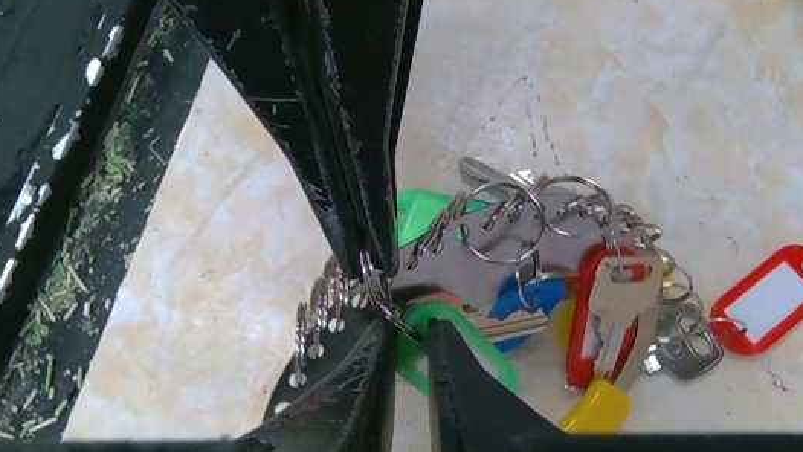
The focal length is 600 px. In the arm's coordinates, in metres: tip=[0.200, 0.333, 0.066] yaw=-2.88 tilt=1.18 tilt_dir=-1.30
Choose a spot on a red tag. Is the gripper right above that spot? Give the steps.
Red tag: at (791, 283)
Going straight down, the gripper lands at: (415, 335)
Error right in the image ≈ 0.127 m
Error up in the image ≈ 0.025 m
Image right, in the arm's axes = (cos(yaw), sin(yaw)) = (cos(-2.88), sin(-2.88)) = (-0.966, -0.259)
Image up, in the arm's axes = (-sin(yaw), cos(yaw)) = (0.259, -0.966)
Move = error right · image right + error up · image up = 0.127 · (-0.966, -0.259) + 0.025 · (0.259, -0.966) = (-0.116, -0.057) m
Goal = tip + move = (0.200, 0.333) + (-0.116, -0.057) = (0.084, 0.276) m
Length of the move = √((-0.116)² + (-0.057)²) = 0.129 m
Lined up (within 0.02 m)? 0.129 ≥ 0.02, so no
